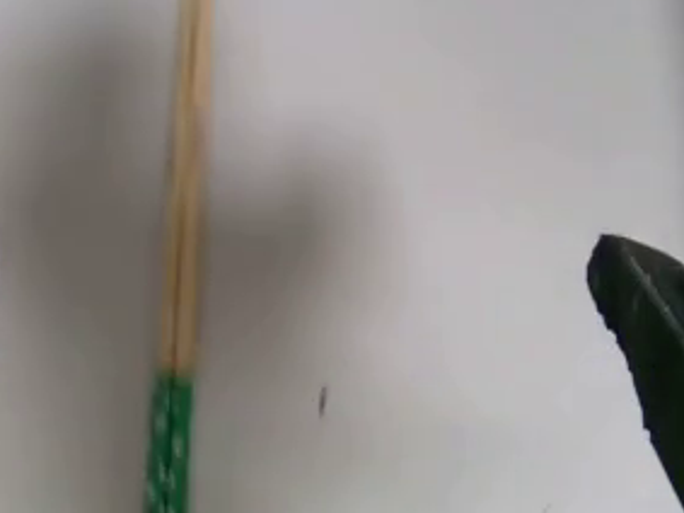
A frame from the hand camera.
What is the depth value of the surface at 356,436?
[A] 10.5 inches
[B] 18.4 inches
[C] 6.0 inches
A
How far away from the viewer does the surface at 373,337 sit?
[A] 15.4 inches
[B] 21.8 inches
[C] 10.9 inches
C
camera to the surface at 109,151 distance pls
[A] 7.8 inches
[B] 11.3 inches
B
